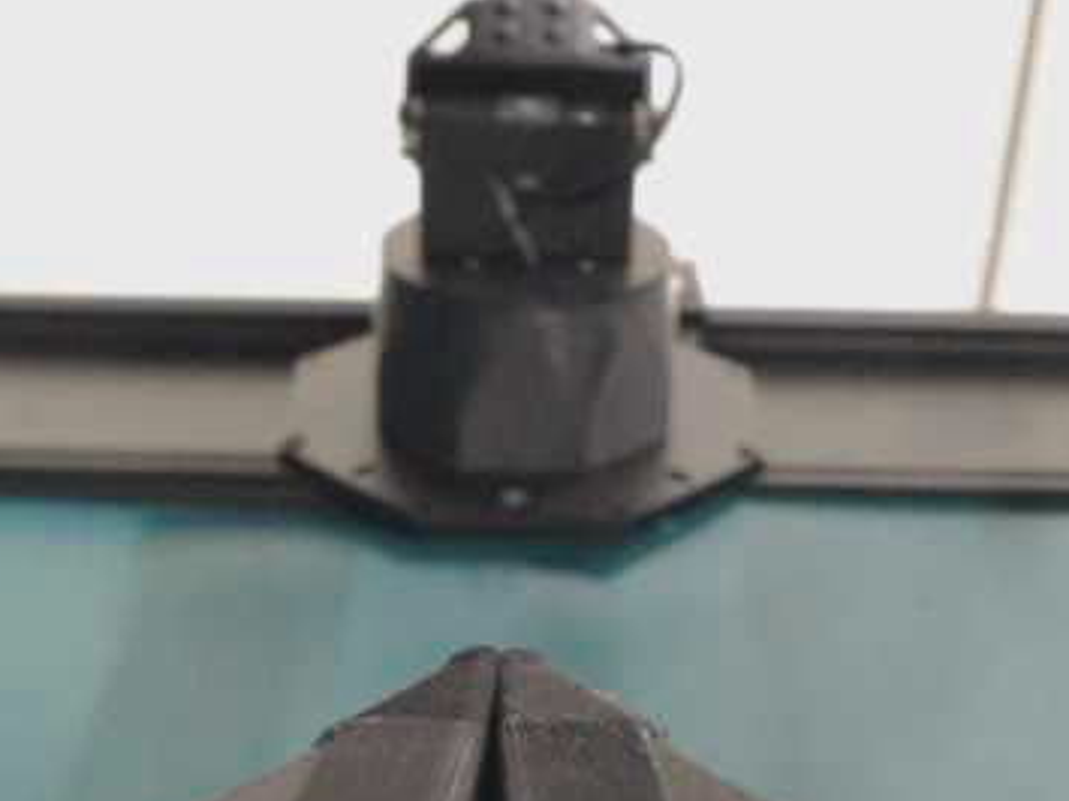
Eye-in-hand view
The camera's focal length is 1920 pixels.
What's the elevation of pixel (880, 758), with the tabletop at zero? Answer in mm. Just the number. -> 0
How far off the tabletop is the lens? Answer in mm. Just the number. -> 366
